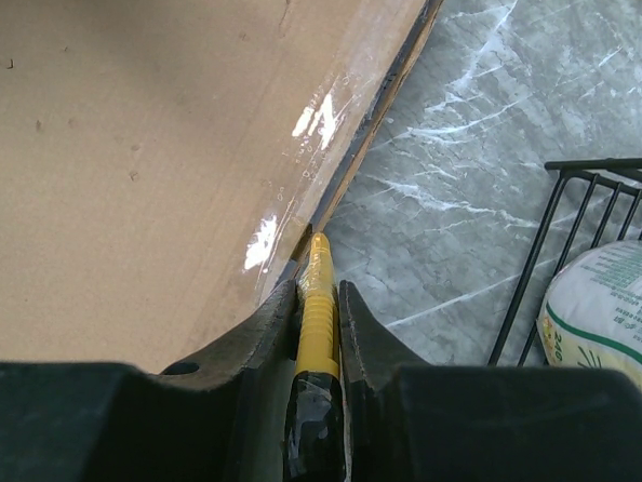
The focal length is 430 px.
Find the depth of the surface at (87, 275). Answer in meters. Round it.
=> 0.19 m
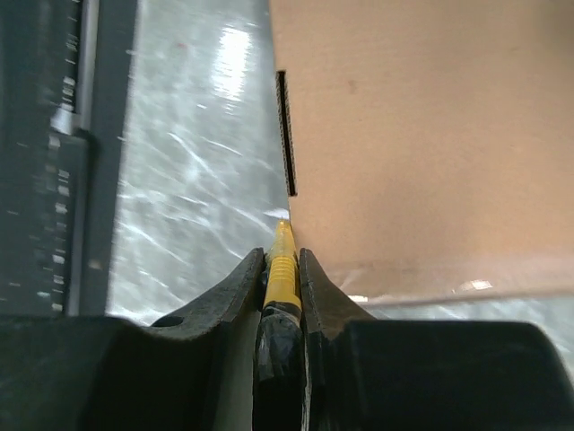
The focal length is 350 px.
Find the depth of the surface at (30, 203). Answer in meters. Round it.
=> 0.25 m
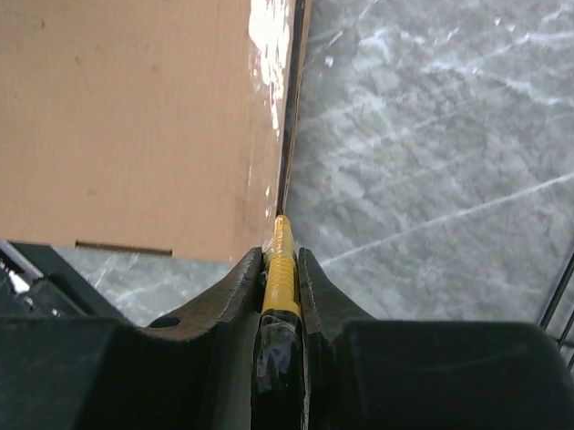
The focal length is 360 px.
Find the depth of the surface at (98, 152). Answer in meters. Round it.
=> 0.21 m
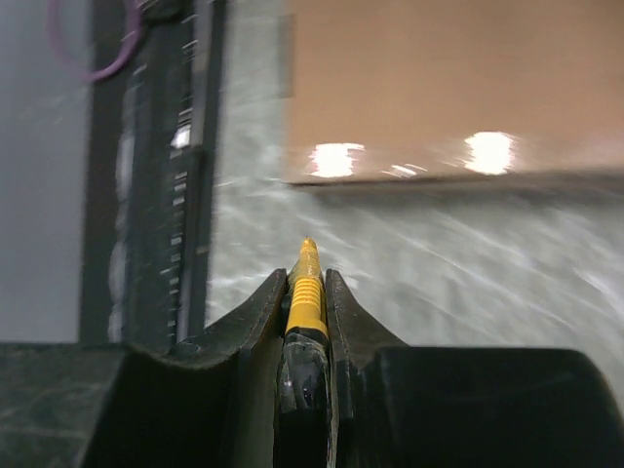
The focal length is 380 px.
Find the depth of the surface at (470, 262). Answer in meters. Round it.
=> 0.29 m
